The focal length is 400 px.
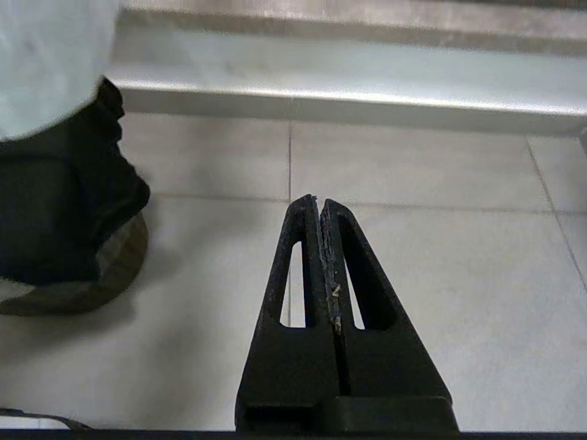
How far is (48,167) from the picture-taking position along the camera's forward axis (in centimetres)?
40.6

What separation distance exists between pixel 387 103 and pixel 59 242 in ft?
2.502

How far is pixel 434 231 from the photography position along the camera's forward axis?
842mm

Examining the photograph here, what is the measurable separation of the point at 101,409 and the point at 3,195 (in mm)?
400

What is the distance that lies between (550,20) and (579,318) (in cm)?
59.1

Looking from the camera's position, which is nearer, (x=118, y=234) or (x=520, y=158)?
(x=118, y=234)

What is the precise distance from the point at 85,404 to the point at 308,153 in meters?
0.662

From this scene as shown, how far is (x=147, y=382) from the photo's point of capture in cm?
64.6

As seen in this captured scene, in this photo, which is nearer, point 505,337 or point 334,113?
point 505,337

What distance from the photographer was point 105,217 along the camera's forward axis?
18.44 inches

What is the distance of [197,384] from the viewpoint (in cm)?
65.1

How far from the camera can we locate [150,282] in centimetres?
73.6

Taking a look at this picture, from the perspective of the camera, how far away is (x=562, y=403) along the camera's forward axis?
68.2 centimetres

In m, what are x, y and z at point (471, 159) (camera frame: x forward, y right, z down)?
(0.954, 0.428, -0.144)

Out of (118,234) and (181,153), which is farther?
(181,153)

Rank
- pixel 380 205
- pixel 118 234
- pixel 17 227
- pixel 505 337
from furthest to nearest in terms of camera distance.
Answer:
pixel 380 205 > pixel 505 337 > pixel 118 234 > pixel 17 227

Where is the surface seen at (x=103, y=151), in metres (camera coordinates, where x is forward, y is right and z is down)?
(0.447, -0.220, -0.078)

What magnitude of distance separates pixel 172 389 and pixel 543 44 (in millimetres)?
943

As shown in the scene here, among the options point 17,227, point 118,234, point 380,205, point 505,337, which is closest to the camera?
point 17,227

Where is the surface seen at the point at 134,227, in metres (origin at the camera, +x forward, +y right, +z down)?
(0.675, -0.277, 0.014)

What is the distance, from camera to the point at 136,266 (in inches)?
28.40

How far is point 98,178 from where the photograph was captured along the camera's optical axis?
17.56 inches

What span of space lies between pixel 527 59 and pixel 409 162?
322 mm
